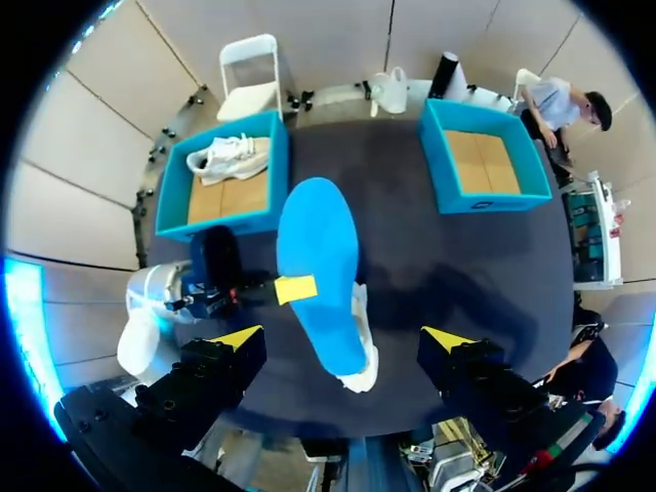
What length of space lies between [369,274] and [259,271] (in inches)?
11.33

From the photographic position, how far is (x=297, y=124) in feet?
4.989

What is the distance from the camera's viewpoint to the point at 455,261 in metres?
0.528

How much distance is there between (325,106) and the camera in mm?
1514

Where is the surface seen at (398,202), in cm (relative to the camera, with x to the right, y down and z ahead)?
(14.8, -13.2, 55.3)

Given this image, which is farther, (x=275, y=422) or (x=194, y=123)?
(x=194, y=123)

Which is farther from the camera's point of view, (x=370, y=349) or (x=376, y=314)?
(x=376, y=314)

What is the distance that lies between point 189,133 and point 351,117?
1.676 metres

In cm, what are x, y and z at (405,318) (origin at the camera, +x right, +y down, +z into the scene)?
(15.9, 16.9, 51.7)

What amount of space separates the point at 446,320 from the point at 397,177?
41.2 centimetres

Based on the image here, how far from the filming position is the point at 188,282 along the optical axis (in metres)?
0.214

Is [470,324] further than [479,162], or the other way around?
[479,162]

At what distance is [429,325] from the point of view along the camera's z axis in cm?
51.1

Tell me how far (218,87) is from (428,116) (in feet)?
5.629

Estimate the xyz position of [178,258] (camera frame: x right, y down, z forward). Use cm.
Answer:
(-53.9, 2.2, 56.0)

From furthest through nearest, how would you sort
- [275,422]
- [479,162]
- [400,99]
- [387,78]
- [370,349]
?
[400,99]
[387,78]
[479,162]
[275,422]
[370,349]

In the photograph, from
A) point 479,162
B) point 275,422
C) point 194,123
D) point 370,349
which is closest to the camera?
point 370,349

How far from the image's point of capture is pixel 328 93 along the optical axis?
1509 millimetres

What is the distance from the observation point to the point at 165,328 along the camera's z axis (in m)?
0.236

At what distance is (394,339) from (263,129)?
2.196 ft

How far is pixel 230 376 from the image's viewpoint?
0.211 ft

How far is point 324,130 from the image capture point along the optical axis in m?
0.590

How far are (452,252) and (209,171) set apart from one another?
2.353 ft
